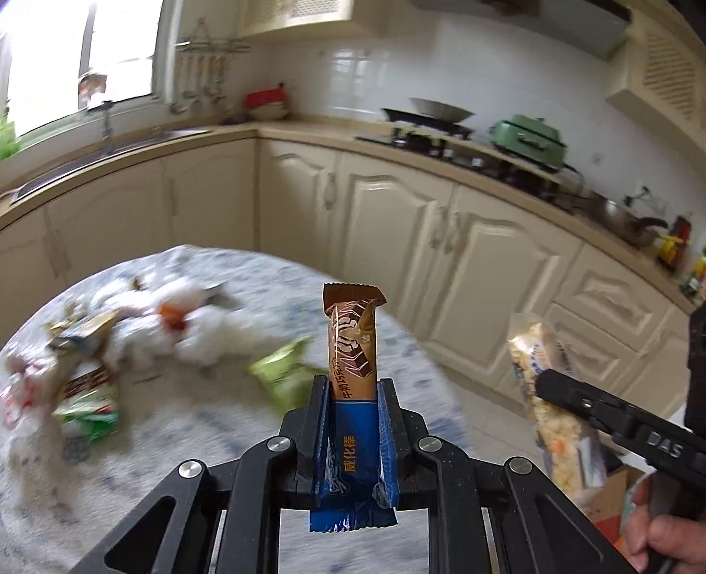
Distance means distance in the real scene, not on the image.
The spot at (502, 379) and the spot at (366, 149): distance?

about 1.00m

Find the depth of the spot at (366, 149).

about 0.93m

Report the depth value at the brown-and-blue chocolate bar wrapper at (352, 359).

about 0.11m

